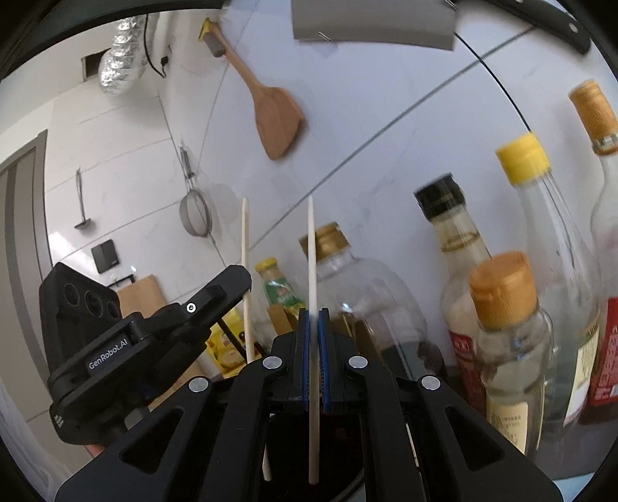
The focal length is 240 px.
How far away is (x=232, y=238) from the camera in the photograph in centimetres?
59.7

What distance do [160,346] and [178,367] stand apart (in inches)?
2.63

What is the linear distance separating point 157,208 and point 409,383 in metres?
0.850

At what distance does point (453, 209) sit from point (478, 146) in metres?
0.067

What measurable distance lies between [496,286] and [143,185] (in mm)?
929

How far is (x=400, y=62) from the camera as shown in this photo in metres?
0.141

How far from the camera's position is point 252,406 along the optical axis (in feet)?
0.178

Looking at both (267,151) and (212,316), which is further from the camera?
(267,151)

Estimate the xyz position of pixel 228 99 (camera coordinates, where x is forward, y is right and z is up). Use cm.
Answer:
(35.0, -14.8, 29.0)

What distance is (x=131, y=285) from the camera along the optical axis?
1.881ft

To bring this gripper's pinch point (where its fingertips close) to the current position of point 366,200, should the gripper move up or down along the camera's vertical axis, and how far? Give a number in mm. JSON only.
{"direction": "up", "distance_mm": 95}

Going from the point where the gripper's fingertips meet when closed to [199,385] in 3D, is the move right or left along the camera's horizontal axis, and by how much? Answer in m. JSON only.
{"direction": "left", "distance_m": 0.035}

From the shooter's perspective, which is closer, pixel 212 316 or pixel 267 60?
pixel 212 316

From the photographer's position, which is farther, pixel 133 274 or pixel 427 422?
pixel 133 274

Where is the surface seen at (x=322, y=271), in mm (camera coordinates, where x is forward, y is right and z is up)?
(181, 10, -11)

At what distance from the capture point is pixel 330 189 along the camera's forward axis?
0.895 feet

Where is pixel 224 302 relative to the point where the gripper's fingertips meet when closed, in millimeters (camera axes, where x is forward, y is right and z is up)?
(1, -49, 10)

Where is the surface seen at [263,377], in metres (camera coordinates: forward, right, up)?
(0.068, -0.014, -0.038)

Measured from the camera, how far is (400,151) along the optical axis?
0.187 meters

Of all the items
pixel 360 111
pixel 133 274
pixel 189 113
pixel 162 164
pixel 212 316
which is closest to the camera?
pixel 212 316

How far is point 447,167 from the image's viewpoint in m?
0.161

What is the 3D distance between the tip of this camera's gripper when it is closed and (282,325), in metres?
0.106

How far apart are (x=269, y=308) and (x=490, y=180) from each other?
0.232m

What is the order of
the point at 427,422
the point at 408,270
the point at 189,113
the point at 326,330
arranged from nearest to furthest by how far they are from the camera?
the point at 427,422 < the point at 326,330 < the point at 408,270 < the point at 189,113

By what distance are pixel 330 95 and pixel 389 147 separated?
0.088 meters

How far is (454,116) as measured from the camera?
0.443ft

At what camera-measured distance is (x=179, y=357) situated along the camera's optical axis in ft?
0.478
